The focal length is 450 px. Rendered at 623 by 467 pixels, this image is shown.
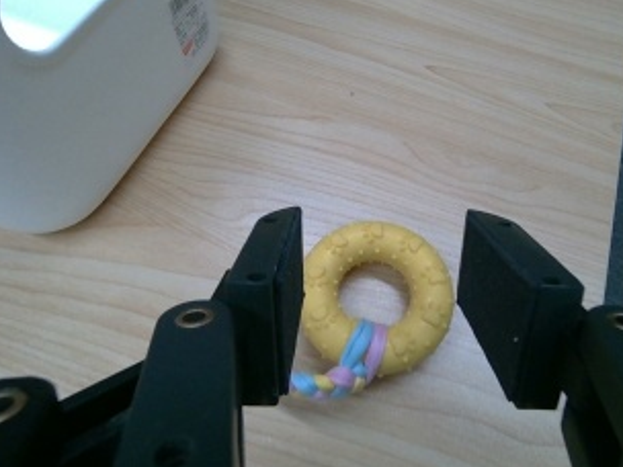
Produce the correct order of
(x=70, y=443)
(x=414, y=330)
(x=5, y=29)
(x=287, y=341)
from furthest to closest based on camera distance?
(x=414, y=330) > (x=5, y=29) > (x=287, y=341) > (x=70, y=443)

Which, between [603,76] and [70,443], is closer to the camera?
[70,443]

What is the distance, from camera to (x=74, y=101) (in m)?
0.180

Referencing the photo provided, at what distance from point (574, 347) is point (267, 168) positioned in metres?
0.191

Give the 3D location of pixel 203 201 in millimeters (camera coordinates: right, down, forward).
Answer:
(-55, -16, 233)

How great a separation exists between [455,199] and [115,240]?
0.565 feet

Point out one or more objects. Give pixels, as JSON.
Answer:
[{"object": "braided pastel cord", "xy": [343, 371]}, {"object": "yellow ring toy", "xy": [380, 291]}]

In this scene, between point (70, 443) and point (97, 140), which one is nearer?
point (70, 443)

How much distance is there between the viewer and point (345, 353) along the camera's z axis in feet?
0.569

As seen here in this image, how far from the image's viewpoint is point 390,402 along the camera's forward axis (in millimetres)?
186

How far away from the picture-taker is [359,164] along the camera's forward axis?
0.240 meters

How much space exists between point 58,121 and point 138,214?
0.064 metres

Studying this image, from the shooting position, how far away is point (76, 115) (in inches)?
7.26

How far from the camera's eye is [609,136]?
0.242m

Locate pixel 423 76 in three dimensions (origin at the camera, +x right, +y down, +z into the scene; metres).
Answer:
(0.069, -0.096, 0.267)

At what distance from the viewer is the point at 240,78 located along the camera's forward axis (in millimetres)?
271

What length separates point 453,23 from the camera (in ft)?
0.945

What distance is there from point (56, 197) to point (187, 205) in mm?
57
